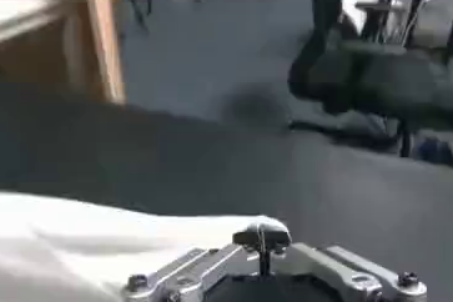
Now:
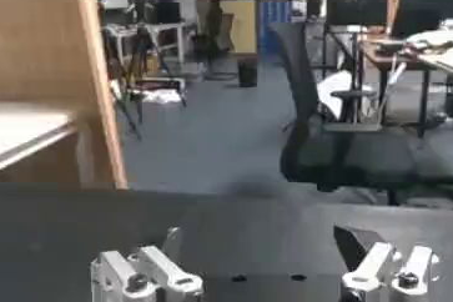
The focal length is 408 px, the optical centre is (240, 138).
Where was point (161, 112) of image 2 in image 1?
[172, 5]
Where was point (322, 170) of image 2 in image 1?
[333, 91]
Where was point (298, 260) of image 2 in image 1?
[281, 220]
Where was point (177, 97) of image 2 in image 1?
out of view
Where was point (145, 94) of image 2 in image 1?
out of view
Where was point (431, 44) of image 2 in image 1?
out of view
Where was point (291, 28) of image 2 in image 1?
out of view
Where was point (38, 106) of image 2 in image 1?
out of view
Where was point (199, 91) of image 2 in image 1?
out of view
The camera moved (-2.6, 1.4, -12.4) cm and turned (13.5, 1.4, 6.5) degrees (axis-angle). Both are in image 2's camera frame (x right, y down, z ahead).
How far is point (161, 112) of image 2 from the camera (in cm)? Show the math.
Same point in image 1: (172, 5)
Lens distortion: small
Corrected for the turn = (172, 5) rotated by (-13.5, -1.4, -6.5) degrees = (156, 114)
Disparity in x = 156 − 161 = -5 px, too small to triangulate
Depth by eye ≈ 440.4 cm
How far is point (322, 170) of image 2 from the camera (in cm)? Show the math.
Same point in image 1: (333, 91)
Lens distortion: small
Corrected for the turn = (333, 91) rotated by (-13.5, -1.4, -6.5) degrees = (322, 178)
Disparity in y = 178 − 170 = 8 px, too small to triangulate
Depth by eye ≈ 156.4 cm
